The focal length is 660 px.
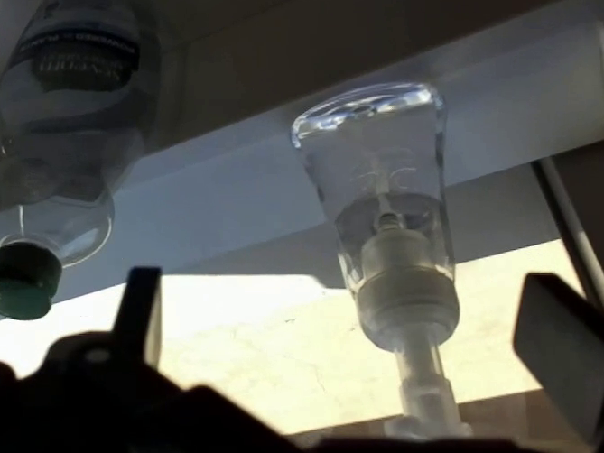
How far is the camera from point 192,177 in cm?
39.1

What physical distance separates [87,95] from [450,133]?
197 millimetres

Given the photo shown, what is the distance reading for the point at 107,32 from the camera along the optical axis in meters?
0.366

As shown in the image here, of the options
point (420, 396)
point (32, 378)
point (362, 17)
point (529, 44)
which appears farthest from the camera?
point (362, 17)

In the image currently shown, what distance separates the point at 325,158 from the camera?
0.351m

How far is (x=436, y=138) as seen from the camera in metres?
0.336

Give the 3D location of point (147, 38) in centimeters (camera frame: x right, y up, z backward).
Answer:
(-9.3, 11.4, -39.1)

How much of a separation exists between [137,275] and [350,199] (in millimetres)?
189

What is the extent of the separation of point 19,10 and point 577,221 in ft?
1.173

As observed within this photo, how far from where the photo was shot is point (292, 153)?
38.1cm

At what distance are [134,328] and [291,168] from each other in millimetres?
272

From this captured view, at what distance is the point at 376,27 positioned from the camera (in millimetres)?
365

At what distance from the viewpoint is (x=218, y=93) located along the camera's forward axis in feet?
1.261

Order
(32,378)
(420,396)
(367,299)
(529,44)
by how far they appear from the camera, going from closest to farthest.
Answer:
1. (32,378)
2. (420,396)
3. (367,299)
4. (529,44)

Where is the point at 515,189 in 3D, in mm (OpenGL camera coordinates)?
(156, 27, -520)

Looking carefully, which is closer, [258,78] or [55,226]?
[55,226]

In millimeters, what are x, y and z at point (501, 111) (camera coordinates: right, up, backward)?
(104, 61, -369)

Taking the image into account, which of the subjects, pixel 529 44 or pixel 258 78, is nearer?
pixel 529 44

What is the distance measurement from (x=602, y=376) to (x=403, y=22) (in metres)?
0.261

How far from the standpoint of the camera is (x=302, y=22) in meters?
0.397

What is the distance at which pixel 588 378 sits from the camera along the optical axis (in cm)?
13.9

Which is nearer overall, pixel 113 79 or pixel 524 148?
pixel 113 79

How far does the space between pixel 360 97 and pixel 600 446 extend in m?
0.273
